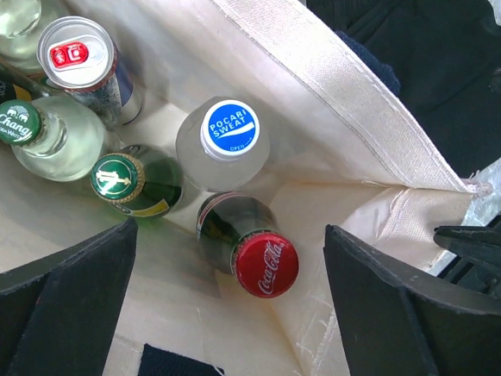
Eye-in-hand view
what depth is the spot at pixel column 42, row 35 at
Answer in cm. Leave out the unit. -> 22.8
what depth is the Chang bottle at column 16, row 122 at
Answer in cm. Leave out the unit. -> 19.2
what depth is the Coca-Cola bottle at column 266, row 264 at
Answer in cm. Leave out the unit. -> 13.5
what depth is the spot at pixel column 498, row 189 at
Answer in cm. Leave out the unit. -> 43.5
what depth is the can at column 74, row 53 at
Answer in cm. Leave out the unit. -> 23.2
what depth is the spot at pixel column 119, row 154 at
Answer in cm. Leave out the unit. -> 18.6
